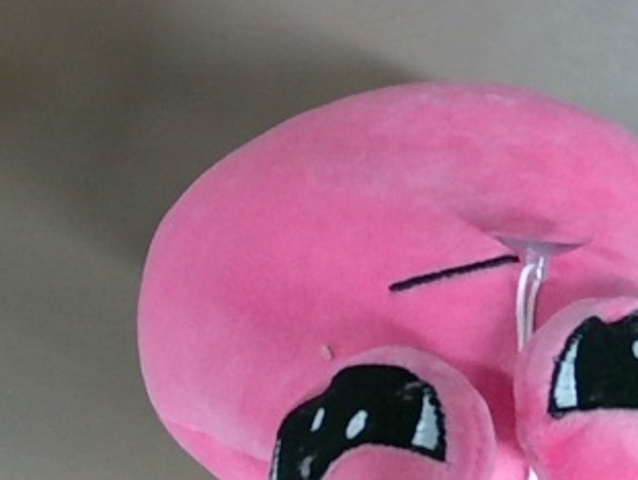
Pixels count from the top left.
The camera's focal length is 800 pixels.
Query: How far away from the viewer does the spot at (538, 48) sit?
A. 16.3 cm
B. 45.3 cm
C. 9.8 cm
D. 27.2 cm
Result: B
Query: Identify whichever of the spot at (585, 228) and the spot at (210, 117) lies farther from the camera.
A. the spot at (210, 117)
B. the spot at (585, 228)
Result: A
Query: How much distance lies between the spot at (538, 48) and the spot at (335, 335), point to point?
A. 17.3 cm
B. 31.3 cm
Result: B
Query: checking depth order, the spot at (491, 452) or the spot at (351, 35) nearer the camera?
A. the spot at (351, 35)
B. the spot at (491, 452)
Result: B
